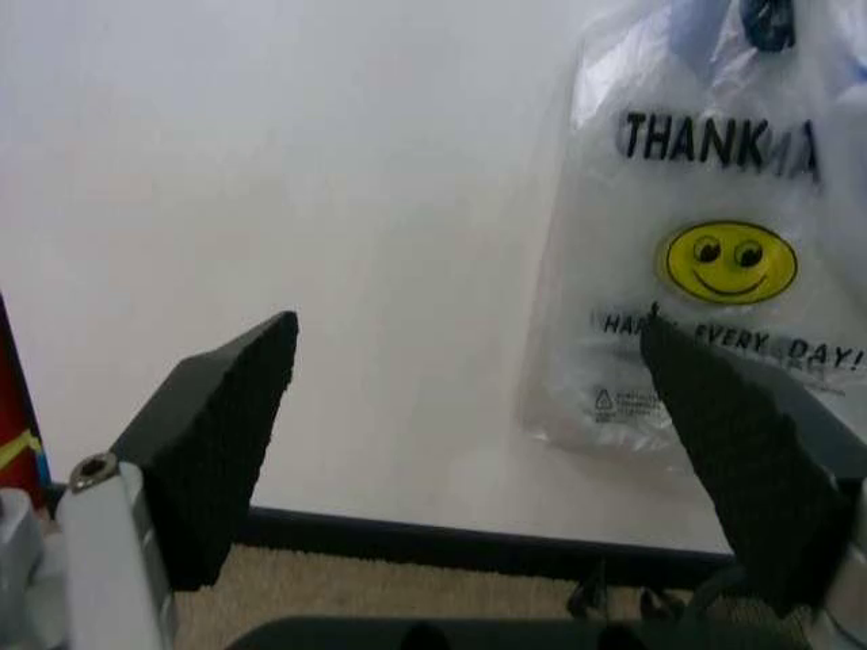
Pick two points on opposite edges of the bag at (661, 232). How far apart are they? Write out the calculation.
Physical span ~ 24.4 cm
Opposite edges: (549, 232), (828, 232)
Span in the image = 828 - 549 = 279 px
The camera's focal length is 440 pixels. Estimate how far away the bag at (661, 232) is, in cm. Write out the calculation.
Depth = focal length * physical span / span in the image = 440 * 24.4 / 279 = 38.5 cm
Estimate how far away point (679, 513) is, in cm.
57.6
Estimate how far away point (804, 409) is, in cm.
8.0
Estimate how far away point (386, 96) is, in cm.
43.2
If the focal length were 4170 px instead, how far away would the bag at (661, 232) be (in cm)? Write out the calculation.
Depth = focal length * physical span / span in the image = 4170 * 24.4 / 279 = 364.7 cm
